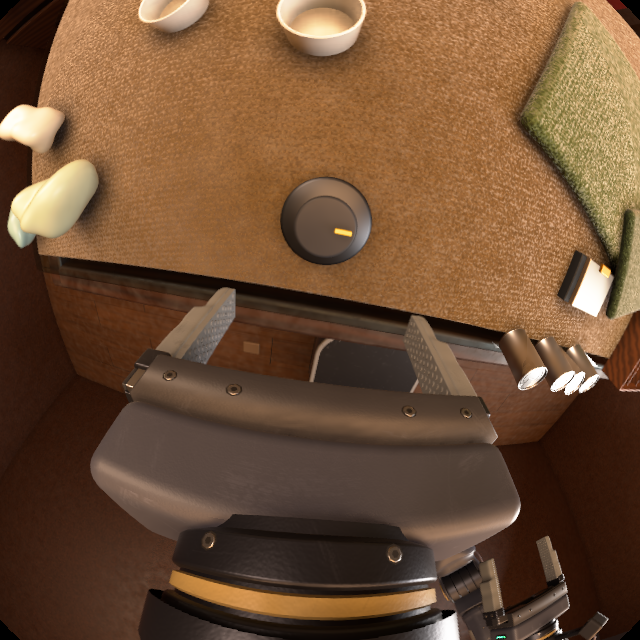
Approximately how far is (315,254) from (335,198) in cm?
6.4

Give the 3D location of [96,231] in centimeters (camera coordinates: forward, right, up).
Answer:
(30.6, -36.6, 14.5)

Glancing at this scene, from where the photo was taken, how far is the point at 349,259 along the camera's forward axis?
329 millimetres

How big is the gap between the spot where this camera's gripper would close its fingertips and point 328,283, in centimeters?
18.9

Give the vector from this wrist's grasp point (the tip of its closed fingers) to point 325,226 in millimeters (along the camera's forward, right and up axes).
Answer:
(100, 4, 94)

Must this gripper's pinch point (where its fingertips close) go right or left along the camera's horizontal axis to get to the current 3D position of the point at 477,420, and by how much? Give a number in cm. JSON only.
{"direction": "right", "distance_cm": 4.8}

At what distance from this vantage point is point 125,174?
26.6cm

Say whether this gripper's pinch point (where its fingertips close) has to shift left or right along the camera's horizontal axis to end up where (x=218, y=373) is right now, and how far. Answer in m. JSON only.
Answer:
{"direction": "left", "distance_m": 0.032}

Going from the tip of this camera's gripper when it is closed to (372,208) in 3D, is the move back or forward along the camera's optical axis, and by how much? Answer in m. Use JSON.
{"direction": "forward", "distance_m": 0.130}

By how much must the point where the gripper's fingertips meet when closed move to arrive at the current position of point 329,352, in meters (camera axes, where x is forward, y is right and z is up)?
(0.858, 0.036, -0.129)

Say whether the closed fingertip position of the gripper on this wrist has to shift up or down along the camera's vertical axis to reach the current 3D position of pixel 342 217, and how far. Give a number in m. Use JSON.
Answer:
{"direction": "up", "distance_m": 0.103}

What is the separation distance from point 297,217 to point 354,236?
0.06 meters

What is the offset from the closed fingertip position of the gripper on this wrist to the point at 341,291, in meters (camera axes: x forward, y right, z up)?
(0.188, 0.027, 0.035)

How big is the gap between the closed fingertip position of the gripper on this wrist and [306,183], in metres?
0.19

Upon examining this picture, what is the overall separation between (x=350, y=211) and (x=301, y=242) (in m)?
0.06

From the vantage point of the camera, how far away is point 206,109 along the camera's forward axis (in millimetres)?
231

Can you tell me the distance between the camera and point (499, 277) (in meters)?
0.33

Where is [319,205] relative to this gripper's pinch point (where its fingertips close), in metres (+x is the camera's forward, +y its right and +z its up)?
(0.089, -0.002, 0.114)

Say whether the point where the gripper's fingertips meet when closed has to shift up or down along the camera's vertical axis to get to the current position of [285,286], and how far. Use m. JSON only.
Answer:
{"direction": "up", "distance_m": 0.042}

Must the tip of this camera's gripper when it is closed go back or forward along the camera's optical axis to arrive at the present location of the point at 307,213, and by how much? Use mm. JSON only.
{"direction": "forward", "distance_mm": 93}
